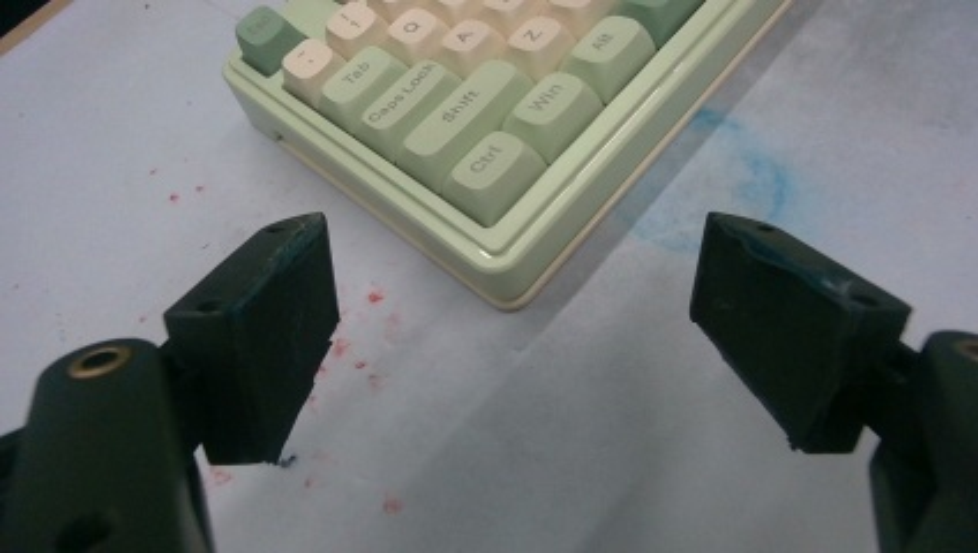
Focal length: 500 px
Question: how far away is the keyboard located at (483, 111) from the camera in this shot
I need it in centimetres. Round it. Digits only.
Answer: 13

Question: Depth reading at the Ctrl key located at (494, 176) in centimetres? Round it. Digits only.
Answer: 12

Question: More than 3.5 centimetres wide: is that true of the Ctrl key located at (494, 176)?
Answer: nope

